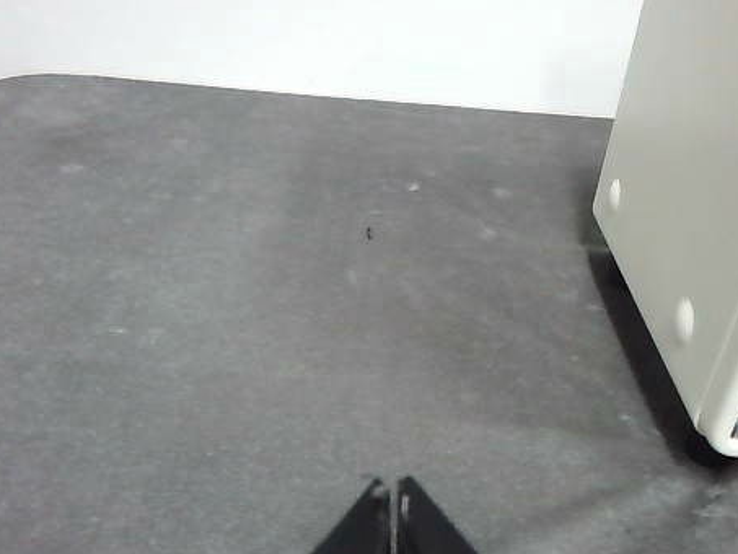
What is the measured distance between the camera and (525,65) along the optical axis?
2.211 feet

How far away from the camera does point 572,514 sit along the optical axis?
10.56 inches

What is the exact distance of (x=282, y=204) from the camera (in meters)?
0.489

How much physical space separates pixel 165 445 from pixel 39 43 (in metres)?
0.526

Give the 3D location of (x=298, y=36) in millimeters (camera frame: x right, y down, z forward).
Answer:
(-61, -212, 673)

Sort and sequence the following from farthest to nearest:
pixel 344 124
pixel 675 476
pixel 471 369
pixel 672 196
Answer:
pixel 344 124
pixel 471 369
pixel 672 196
pixel 675 476

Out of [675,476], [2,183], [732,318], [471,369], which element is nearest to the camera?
[732,318]

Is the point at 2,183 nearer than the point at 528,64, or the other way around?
the point at 2,183

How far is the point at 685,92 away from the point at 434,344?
6.15 inches

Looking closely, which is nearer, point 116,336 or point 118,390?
point 118,390

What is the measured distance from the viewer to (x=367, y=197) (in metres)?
0.507

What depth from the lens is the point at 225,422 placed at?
0.994 feet

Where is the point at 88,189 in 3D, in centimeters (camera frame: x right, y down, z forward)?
(-18.1, -5.6, 49.1)

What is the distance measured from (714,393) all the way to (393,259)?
0.692 feet

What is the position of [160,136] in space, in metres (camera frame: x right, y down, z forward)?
(-0.159, -0.107, 0.582)

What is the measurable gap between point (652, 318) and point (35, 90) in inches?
22.02

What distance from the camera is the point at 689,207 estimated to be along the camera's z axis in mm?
295

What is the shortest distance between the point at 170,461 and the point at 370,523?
0.659 ft

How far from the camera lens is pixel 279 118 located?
63.7cm

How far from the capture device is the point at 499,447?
298 mm

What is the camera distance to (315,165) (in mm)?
551

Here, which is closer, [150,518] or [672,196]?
[150,518]

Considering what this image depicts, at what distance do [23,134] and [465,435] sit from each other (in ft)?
1.418
